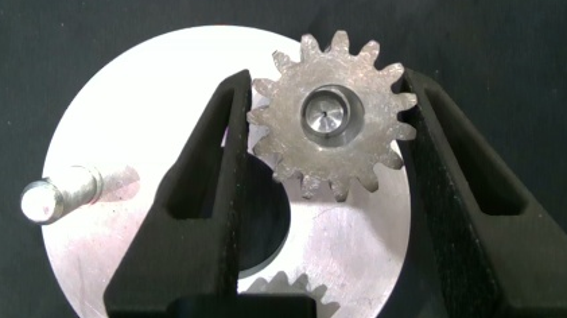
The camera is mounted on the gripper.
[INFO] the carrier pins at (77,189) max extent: 2.9cm
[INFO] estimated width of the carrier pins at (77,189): 1.3cm
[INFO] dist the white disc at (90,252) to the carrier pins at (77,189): 3.5cm
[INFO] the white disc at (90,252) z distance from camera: 16.6cm
